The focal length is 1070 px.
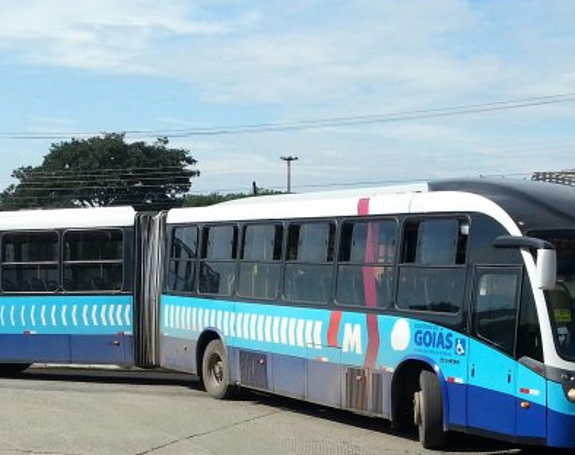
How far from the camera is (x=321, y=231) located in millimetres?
14434

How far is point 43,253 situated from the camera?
20035 mm

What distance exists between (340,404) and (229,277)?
11.8 feet

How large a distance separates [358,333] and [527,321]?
3121mm

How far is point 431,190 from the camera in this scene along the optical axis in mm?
12660

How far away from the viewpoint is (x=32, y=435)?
12.9m

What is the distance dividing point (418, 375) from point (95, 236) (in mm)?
8941

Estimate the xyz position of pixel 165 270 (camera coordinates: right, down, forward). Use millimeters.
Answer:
(-2114, 747, 18446)

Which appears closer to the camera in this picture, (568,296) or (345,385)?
(568,296)

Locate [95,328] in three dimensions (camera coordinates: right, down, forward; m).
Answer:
(-3.50, 1.85, 19.32)

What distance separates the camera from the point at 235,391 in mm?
16552

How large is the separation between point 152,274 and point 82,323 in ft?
5.77

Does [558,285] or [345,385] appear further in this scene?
[345,385]

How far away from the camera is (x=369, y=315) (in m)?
13.1

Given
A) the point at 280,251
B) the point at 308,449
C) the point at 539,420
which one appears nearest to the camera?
the point at 539,420

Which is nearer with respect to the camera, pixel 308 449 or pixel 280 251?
pixel 308 449

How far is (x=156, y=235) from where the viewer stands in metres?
18.8

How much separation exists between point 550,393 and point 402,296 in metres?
2.77

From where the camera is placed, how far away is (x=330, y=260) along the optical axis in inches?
558

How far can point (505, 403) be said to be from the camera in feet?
35.2

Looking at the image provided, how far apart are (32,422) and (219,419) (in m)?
2.50

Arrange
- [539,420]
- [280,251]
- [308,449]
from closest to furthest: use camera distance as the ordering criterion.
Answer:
[539,420] → [308,449] → [280,251]

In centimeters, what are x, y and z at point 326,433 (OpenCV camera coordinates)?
(49, 261, 1337)
